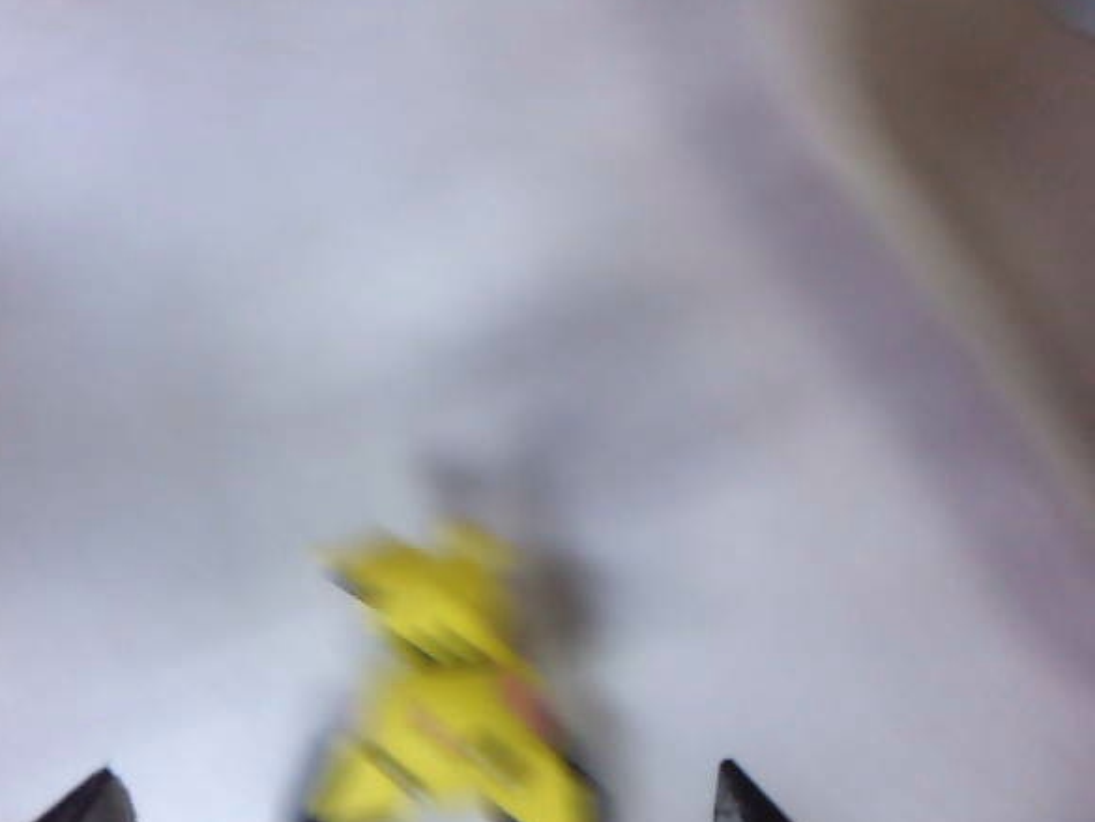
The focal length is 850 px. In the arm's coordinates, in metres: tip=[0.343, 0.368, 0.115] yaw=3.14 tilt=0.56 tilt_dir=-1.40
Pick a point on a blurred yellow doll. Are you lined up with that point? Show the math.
Blurred yellow doll: pixel (459, 716)
Going straight down, the gripper lands at: (497, 648)
Gap right in the picture ≈ -0.006 m
Gap up in the picture ≈ -0.012 m
Picture right, in the arm's axes = (cos(yaw), sin(yaw)) = (cos(3.14), sin(3.14)) = (-1.000, 0.002)
Picture up, in the arm's axes = (-sin(yaw), cos(yaw)) = (-0.002, -1.000)
Move = gap right * picture right + gap up * picture up = -0.006 * (-1.000, 0.002) + (-0.012) * (-0.002, -1.000) = (0.006, 0.012) m
New position = tip + move = (0.343, 0.368) + (0.006, 0.012) = (0.349, 0.380) m
Distance to move = sqrt(0.006^2 + 0.012^2) = 0.013 m
Lined up (within 0.02 m)? 0.013 < 0.02, so yes
